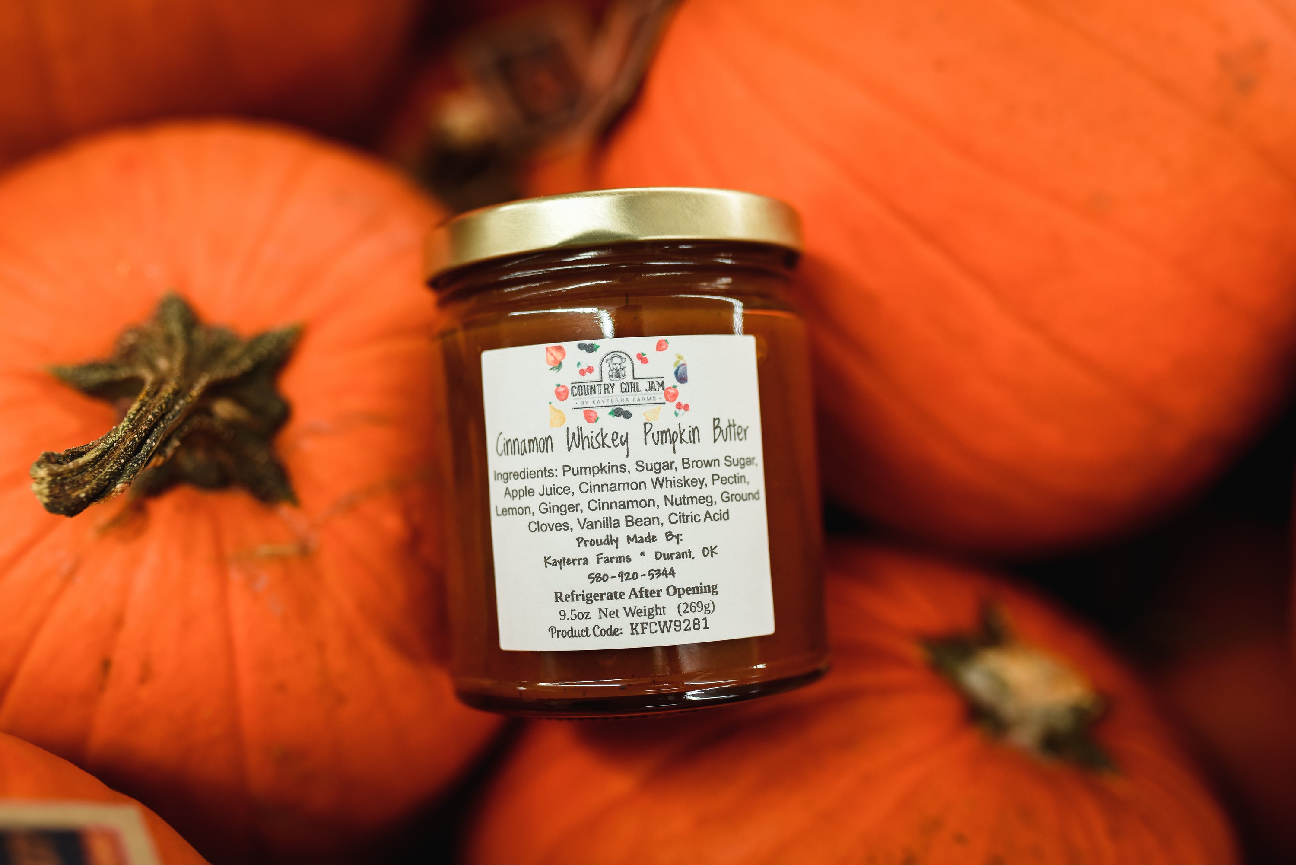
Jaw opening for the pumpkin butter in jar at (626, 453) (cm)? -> 7 cm
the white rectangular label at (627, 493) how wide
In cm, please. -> 5 cm
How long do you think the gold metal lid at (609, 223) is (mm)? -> 70 mm
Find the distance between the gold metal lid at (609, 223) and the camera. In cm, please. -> 24 cm
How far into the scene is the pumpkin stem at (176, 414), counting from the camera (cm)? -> 25 cm
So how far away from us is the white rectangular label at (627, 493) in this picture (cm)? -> 24 cm
